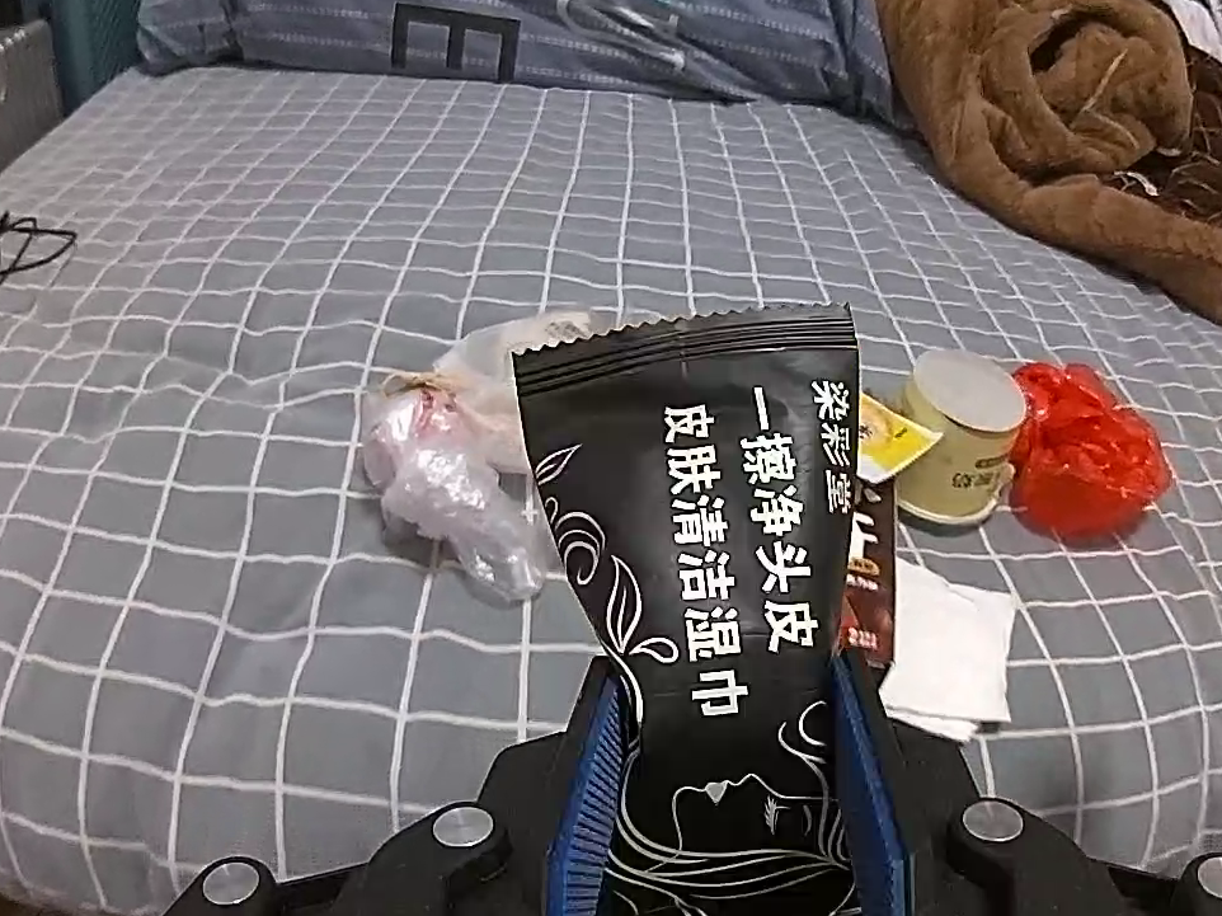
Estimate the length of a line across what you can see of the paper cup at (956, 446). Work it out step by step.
Actual size: about 9.5 cm
Opposite edges: (943, 527), (972, 355)
Size in the image = sqrt((972 - 943)^2 + (527 - 355)^2) = 174 px
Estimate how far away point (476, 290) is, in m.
0.478
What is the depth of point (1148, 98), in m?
0.756
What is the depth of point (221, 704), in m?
0.266
